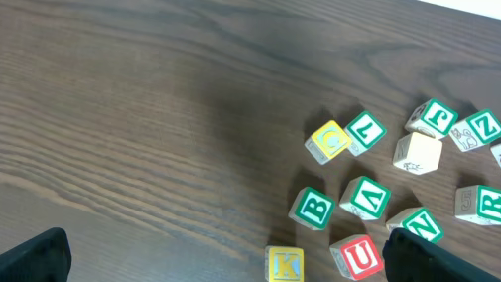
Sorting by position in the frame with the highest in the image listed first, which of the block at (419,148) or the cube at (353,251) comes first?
the block

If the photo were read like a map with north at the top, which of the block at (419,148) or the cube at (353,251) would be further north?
the block

